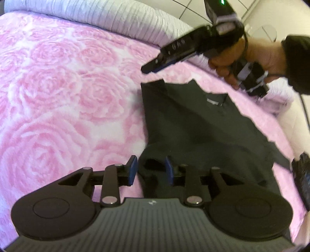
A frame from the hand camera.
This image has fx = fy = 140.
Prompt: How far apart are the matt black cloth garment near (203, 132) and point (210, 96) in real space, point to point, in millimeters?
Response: About 186 mm.

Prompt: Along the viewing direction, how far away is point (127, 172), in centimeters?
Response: About 10.0 cm.

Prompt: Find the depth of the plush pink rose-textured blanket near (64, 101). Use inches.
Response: About 7.5 in.

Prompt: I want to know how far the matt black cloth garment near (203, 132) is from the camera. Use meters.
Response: About 0.279 m.

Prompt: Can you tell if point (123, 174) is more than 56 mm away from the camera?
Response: Yes.

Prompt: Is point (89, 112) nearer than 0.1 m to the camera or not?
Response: No.

